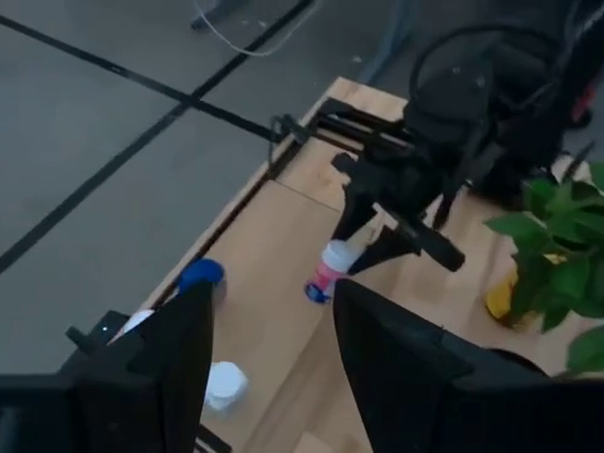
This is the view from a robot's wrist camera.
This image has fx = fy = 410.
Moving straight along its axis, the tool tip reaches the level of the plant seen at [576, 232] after 14.7cm.
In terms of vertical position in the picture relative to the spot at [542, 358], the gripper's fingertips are further up.
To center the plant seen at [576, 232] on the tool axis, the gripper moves 20.4cm to the right and 3.4cm down.
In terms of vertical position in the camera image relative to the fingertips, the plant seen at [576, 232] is further up.
